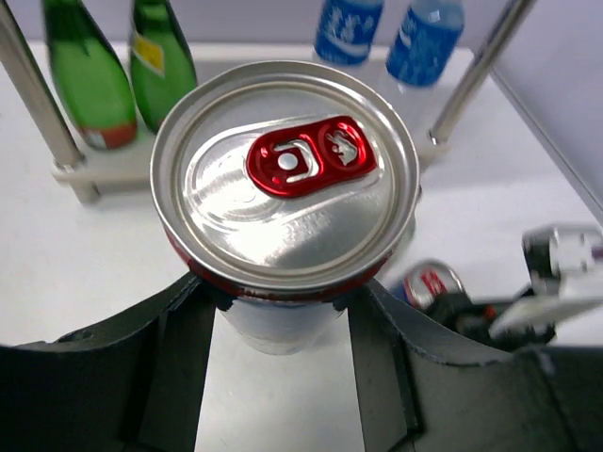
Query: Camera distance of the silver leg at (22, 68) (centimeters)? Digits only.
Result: 29.7
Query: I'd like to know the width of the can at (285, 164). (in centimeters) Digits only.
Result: 7.1
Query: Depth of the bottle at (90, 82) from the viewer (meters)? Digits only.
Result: 0.345
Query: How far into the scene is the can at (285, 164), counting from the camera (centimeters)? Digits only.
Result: 9.8
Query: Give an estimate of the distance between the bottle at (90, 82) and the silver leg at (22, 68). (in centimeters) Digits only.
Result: 5.7
